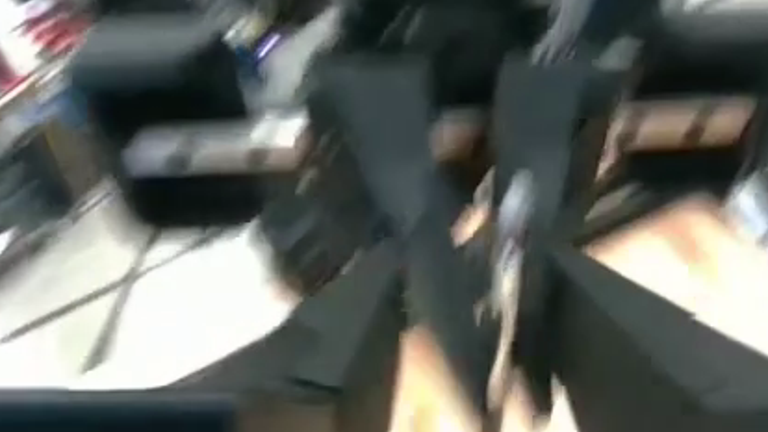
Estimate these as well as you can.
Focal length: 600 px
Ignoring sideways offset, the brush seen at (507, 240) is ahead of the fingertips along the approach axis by 0.7 in.
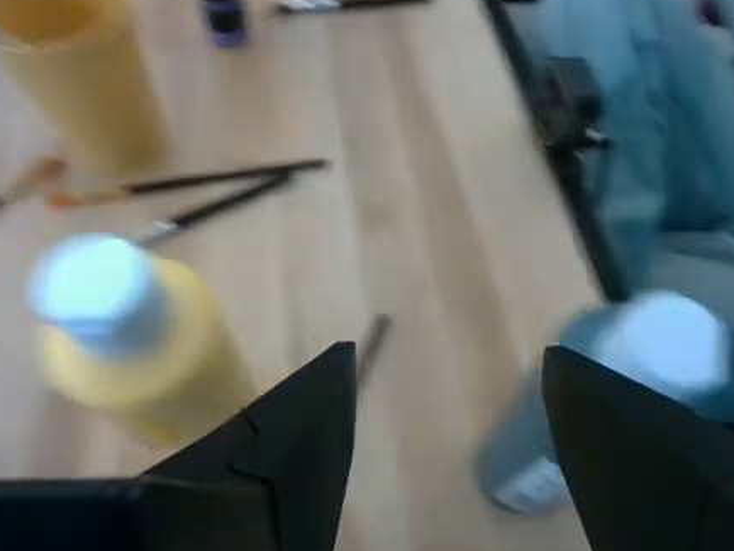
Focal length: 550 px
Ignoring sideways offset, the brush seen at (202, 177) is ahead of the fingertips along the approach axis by 10.1 in.
